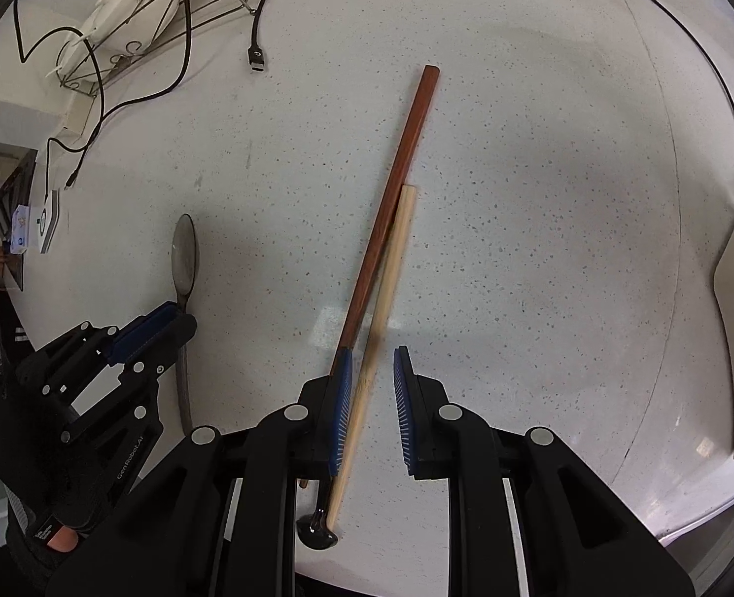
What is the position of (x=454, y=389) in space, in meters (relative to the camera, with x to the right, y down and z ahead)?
(0.041, 0.043, 0.135)

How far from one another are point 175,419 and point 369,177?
22.5cm

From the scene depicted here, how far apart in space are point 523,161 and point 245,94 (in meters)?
0.168

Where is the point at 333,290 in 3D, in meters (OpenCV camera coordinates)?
(-0.016, -0.004, 0.146)

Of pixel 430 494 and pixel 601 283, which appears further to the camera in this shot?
pixel 430 494

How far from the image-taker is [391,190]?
0.423 feet

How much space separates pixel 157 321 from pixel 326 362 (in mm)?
106

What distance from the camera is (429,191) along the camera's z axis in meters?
0.130

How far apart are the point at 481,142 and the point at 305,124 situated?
9.2 cm

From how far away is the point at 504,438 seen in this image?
7.3cm

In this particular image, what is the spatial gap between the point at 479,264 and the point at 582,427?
0.106 meters

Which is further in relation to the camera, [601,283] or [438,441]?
[601,283]

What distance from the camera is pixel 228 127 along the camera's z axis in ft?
0.507

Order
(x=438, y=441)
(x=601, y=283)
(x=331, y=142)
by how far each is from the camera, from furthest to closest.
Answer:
(x=331, y=142) → (x=601, y=283) → (x=438, y=441)

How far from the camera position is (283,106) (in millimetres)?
144

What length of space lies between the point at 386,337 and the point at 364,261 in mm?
36

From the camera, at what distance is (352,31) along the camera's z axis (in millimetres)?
129

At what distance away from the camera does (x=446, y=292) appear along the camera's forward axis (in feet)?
0.434

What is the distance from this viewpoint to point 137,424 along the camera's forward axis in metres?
0.102

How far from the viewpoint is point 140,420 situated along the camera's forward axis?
0.104m

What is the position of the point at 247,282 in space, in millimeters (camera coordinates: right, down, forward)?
(-66, -8, 159)

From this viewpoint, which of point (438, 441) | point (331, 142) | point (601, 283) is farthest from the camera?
point (331, 142)

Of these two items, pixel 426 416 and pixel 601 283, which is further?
pixel 601 283
